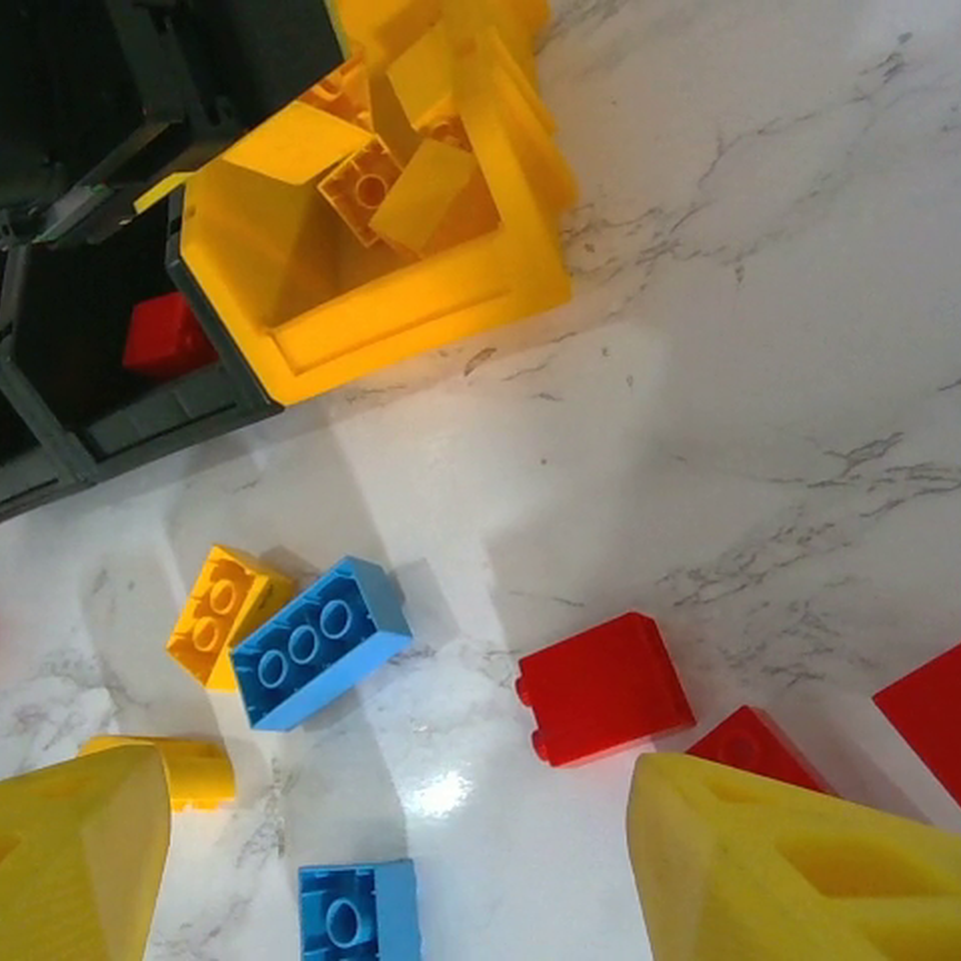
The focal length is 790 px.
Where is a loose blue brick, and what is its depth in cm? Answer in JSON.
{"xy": [319, 641], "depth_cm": 26.7}
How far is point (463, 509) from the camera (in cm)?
27.4
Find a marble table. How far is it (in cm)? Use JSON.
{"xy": [795, 361], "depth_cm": 22.1}
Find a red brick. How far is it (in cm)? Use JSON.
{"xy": [165, 333], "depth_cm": 35.3}
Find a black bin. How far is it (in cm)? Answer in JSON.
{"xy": [17, 479], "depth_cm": 39.2}
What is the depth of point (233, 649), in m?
0.288
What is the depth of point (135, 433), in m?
0.343
